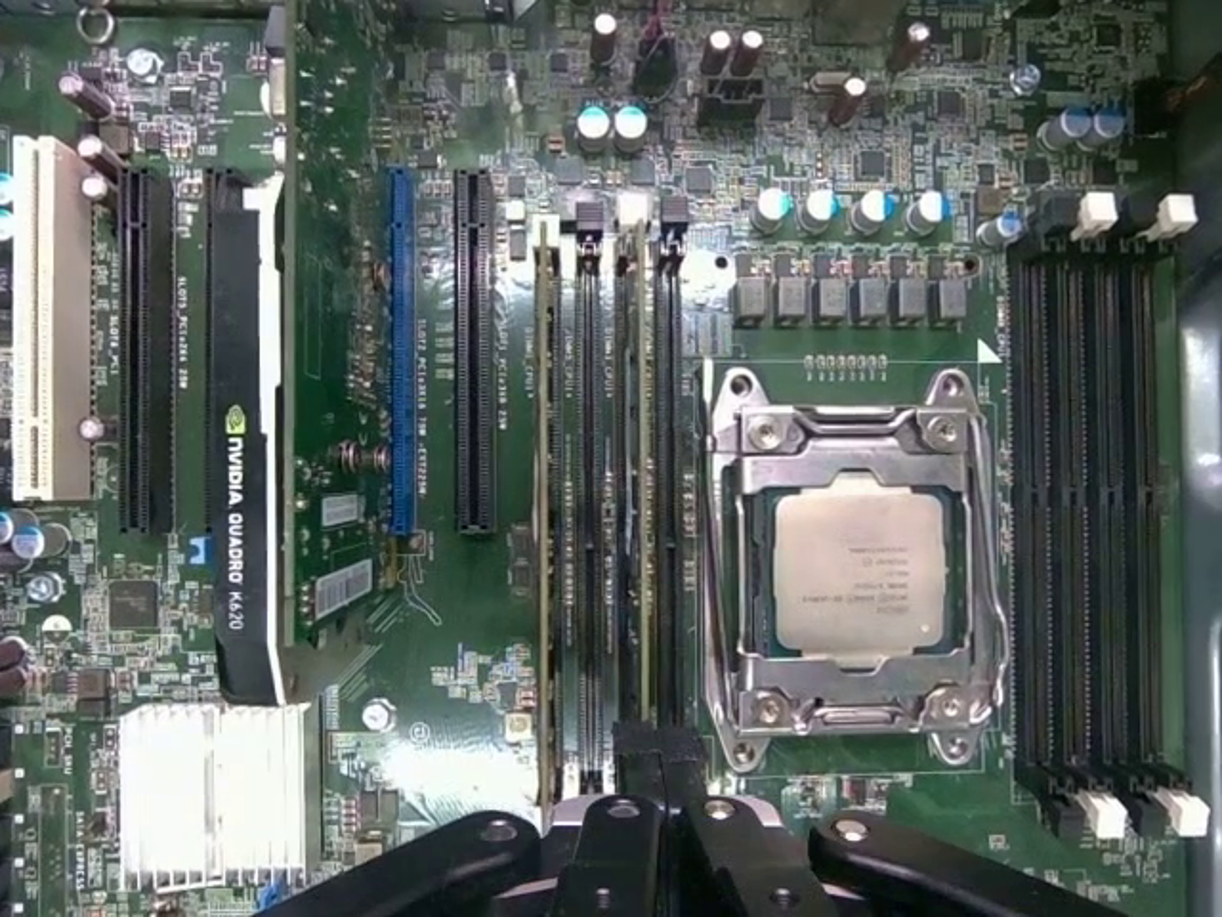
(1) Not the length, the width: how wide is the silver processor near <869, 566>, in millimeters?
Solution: 45 mm
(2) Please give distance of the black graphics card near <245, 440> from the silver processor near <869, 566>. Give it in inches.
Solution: I get 6 in.
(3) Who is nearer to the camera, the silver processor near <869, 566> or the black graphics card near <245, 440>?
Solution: The black graphics card, I think.
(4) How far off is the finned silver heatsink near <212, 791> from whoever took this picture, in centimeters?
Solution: 18 cm from the camera.
